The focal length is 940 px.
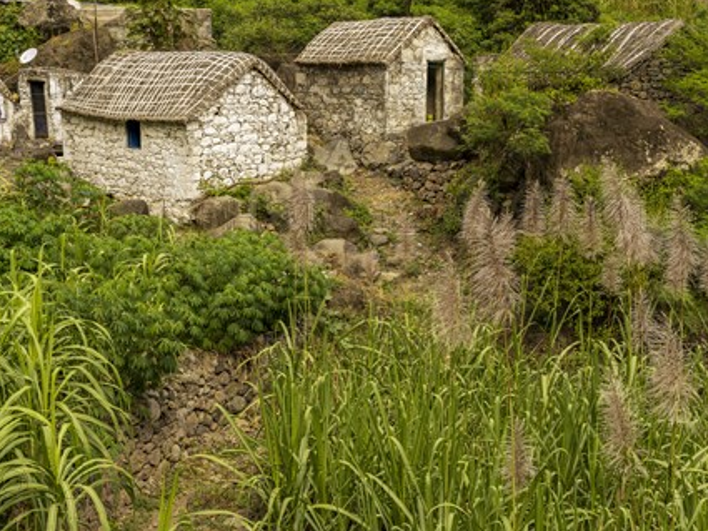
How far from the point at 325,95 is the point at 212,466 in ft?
39.6

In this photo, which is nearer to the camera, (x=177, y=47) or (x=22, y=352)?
(x=22, y=352)

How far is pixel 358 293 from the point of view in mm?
11853

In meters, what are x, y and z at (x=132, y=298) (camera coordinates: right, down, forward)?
(-2.21, 0.33, 9.40)

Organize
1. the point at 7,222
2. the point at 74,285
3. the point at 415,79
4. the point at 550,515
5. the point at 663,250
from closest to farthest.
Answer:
the point at 550,515 < the point at 663,250 < the point at 74,285 < the point at 7,222 < the point at 415,79

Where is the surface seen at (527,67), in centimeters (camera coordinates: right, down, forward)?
(300, -343, 1622)

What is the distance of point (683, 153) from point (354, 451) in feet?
32.6

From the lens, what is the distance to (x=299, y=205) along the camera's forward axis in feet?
23.3

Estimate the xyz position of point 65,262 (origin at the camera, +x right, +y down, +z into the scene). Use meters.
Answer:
(-3.25, -0.04, 10.62)

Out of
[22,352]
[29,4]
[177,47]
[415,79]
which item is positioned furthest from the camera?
[29,4]

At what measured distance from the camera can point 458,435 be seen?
572 centimetres

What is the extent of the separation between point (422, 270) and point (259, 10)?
12.4m

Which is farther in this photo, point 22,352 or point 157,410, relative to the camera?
point 157,410

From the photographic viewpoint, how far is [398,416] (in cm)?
615

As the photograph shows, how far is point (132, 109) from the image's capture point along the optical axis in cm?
1694

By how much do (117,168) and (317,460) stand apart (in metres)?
12.5

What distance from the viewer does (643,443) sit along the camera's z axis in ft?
19.7

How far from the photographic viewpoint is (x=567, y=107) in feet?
49.4

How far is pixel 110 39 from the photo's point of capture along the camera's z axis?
83.3 feet

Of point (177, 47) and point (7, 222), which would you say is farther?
point (177, 47)

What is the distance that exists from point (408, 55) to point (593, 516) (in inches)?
580

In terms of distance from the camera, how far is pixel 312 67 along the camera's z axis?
1981 centimetres

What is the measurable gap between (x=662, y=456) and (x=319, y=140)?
14.8 m
